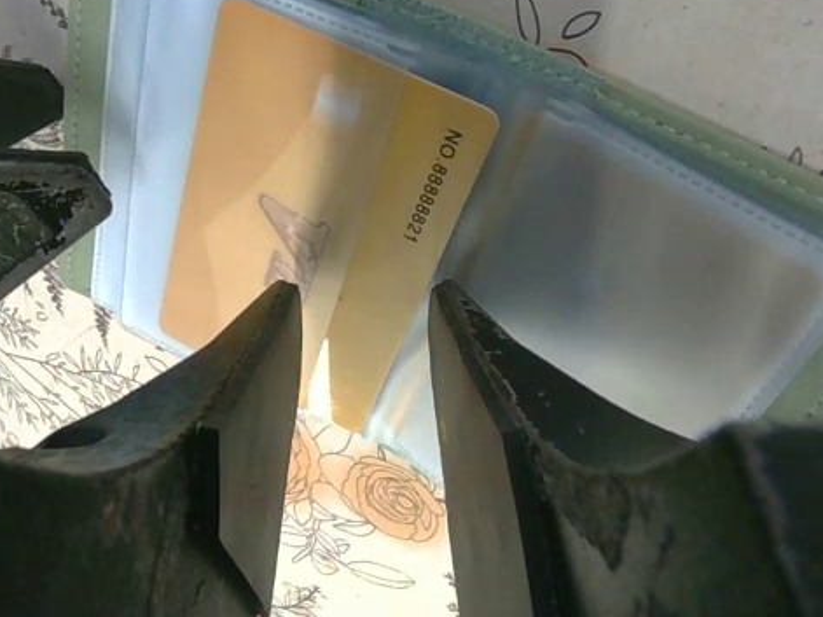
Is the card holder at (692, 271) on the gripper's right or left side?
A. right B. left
A
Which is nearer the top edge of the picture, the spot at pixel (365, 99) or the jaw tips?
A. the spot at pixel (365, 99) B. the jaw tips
A
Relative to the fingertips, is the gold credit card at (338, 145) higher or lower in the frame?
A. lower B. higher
B
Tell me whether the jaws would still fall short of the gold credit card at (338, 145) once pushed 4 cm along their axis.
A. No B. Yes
A
